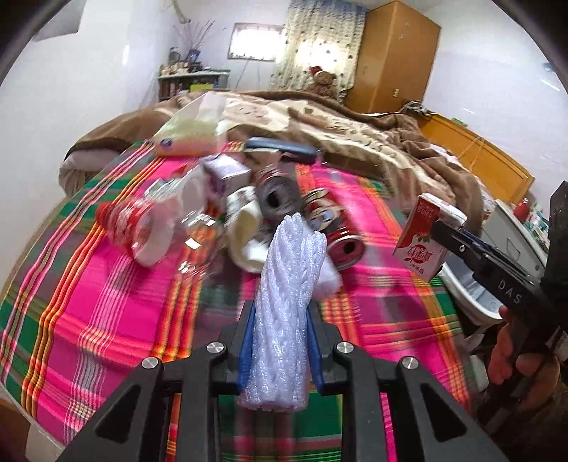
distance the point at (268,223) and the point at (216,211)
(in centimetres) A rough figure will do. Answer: I'd say 7 centimetres.
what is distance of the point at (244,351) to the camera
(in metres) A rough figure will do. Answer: Looks like 0.08 metres.
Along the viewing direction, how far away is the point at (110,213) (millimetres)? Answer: The point at (110,213) sits about 161 millimetres away.
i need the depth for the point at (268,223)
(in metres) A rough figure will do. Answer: Close to 0.23 metres.
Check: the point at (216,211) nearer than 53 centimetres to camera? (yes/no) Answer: Yes
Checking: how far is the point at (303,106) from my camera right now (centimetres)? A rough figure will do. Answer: 124 centimetres.
